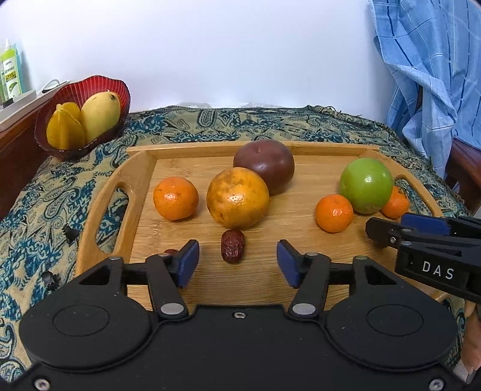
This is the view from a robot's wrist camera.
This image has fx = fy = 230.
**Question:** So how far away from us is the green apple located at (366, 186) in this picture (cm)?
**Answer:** 19.1 cm

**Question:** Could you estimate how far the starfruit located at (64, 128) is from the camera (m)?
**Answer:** 0.269 m

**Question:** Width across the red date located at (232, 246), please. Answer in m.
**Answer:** 0.019 m

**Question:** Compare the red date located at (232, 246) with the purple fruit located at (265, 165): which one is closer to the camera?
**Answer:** The red date

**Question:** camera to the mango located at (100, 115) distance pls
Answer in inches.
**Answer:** 12.3 in

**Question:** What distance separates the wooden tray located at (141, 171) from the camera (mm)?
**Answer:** 246 mm

